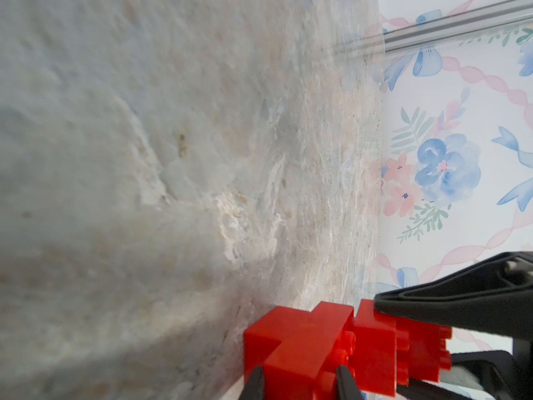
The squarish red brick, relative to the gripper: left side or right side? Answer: Right
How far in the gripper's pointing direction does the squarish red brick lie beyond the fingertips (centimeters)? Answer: 1.9 centimeters
